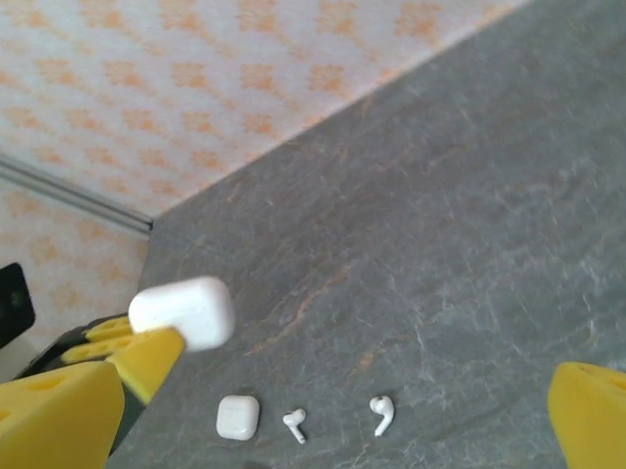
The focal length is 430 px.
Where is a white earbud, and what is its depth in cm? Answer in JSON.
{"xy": [381, 404], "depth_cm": 36.8}
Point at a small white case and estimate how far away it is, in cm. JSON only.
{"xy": [239, 411], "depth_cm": 47.0}
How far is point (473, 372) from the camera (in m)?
0.338
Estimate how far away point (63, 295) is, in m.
0.797
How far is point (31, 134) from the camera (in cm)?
71.9
